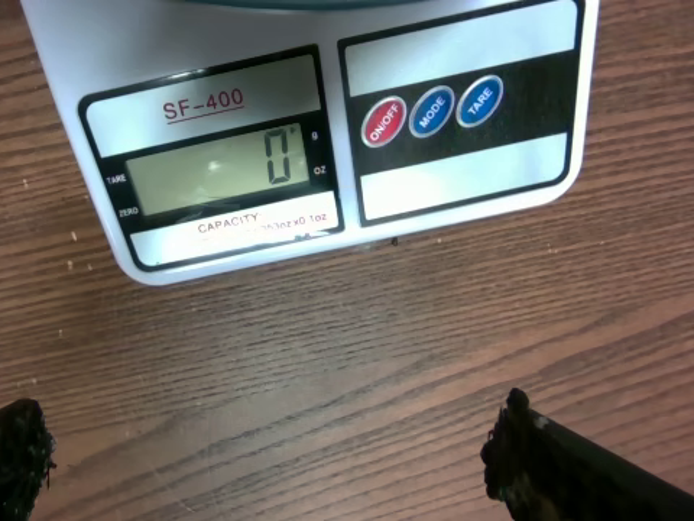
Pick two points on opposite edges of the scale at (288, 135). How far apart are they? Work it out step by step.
True size ≈ 15.4 cm
Opposite edges: (71, 142), (583, 142)
Size in the image = 583 - 71 = 512 px
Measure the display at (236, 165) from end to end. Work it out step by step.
True size ≈ 5.2 cm
Opposite edges: (134, 188), (304, 151)
Size in the image = sqrt((304 - 134)^2 + (188 - 151)^2) = 174 px
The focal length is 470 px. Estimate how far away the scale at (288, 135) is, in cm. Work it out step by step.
Distance = focal length * true size / size in the image = 470 * 15.4 / 512 = 14.1 cm
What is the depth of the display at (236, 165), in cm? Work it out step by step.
Distance = focal length * true size / size in the image = 470 * 5.2 / 174 = 14.0 cm
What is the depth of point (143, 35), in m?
0.124
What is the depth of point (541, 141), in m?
0.144
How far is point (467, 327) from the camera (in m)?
0.183
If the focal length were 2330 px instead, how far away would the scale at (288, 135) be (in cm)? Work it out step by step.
Distance = focal length * true size / size in the image = 2330 * 15.4 / 512 = 70.1 cm
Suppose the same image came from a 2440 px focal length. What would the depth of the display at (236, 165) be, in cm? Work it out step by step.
Distance = focal length * true size / size in the image = 2440 * 5.2 / 174 = 72.9 cm
